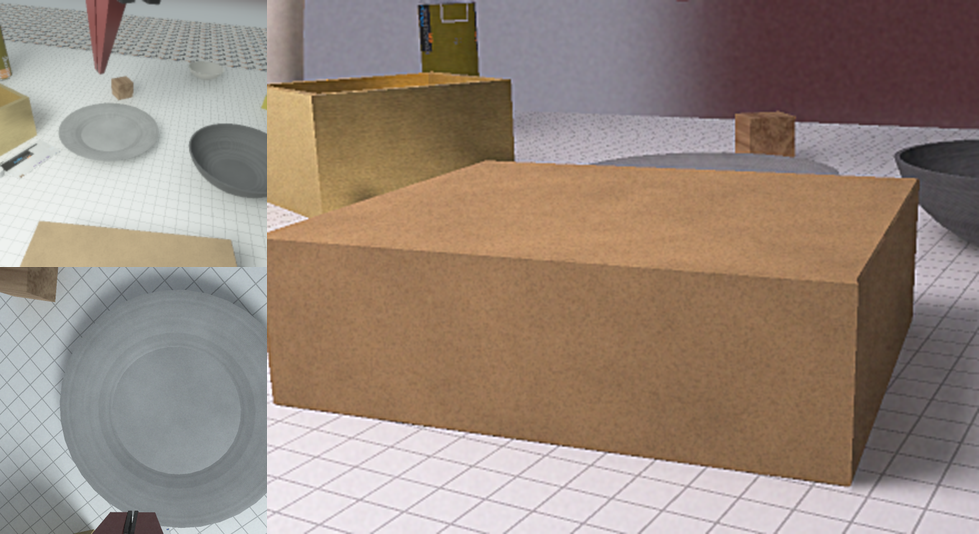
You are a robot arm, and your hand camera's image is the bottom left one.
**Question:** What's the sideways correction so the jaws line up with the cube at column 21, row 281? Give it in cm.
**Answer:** left by 8.7 centimeters

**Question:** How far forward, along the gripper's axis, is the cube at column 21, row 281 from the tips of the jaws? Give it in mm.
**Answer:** 111 millimeters

